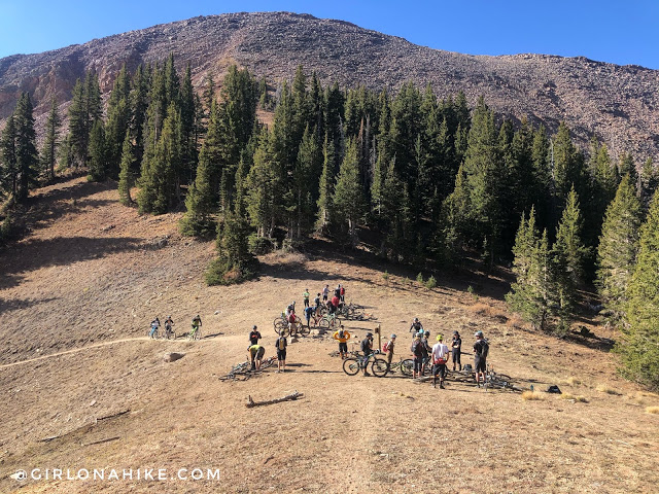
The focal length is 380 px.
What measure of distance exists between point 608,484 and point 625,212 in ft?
119

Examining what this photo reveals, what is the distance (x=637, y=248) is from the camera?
33.2 meters

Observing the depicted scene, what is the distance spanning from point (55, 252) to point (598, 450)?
2151 inches

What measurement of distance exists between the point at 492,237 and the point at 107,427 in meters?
43.8

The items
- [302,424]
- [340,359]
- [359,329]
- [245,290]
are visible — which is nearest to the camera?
[302,424]

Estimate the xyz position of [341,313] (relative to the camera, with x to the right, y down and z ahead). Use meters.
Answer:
(0.81, 4.55, 25.77)

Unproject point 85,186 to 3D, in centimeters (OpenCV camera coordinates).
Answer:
(-4010, -992, 6194)

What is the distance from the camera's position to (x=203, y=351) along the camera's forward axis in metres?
21.2

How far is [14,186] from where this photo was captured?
57531mm

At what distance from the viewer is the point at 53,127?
67.4 meters

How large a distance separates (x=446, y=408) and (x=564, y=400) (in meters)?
5.29

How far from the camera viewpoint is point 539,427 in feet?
34.5

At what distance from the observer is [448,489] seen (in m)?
7.31

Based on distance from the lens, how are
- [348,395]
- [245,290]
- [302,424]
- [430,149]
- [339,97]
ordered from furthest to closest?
[339,97] → [430,149] → [245,290] → [348,395] → [302,424]

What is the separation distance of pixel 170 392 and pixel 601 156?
7121 cm

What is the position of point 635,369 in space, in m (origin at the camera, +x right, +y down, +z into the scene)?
(15.60, 6.27, 19.16)

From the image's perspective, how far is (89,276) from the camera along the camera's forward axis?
39.4 metres

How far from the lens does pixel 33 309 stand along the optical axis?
34.4m

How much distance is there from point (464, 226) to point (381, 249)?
11.0 metres

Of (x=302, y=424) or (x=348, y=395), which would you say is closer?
(x=302, y=424)

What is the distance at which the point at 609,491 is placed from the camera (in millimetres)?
7090

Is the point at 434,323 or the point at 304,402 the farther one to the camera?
the point at 434,323

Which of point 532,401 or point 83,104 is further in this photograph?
point 83,104
